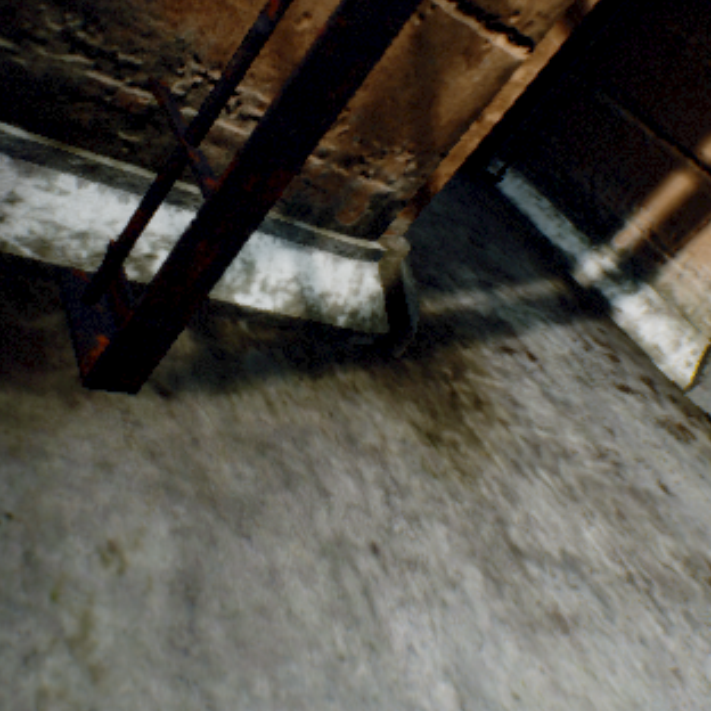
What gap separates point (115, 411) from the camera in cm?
91

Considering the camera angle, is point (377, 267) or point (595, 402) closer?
point (377, 267)

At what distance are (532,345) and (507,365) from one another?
0.26 metres

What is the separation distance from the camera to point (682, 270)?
287cm

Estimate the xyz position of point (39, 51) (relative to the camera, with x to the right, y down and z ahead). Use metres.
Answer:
(-0.40, -0.38, 0.82)

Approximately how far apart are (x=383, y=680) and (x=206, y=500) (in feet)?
0.92

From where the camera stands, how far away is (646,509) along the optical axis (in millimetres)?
1777

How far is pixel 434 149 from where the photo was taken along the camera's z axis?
4.21 ft

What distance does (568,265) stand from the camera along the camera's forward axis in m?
3.07

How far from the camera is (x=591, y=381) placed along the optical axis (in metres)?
2.20

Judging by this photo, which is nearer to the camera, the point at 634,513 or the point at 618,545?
the point at 618,545

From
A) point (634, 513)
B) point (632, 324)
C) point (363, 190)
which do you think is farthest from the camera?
point (632, 324)

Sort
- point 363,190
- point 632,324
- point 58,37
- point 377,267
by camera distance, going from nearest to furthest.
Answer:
point 58,37
point 363,190
point 377,267
point 632,324

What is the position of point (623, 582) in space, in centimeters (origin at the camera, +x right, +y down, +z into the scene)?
(46, 38, 147)

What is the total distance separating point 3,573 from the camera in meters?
0.69

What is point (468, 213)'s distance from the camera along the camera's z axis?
9.17 ft

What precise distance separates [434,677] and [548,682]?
22cm

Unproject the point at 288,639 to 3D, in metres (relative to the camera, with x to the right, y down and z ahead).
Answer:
(-0.08, 0.30, 0.87)

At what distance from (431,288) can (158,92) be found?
45.7 inches

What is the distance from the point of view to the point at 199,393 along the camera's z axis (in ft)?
3.43

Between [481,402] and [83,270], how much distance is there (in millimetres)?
929

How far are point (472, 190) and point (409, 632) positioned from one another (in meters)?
2.43

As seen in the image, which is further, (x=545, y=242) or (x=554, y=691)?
(x=545, y=242)
